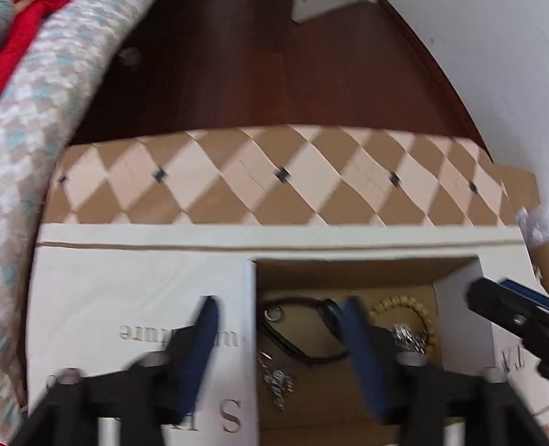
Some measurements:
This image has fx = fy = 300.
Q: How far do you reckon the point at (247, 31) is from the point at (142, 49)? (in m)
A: 0.495 m
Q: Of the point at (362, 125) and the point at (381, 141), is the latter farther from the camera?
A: No
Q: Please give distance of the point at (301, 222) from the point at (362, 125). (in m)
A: 0.818 m
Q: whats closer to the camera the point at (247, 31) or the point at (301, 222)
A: The point at (301, 222)
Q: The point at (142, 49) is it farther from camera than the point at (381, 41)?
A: No
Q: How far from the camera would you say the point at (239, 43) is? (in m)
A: 1.116 m
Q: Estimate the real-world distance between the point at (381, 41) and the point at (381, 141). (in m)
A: 1.347 m
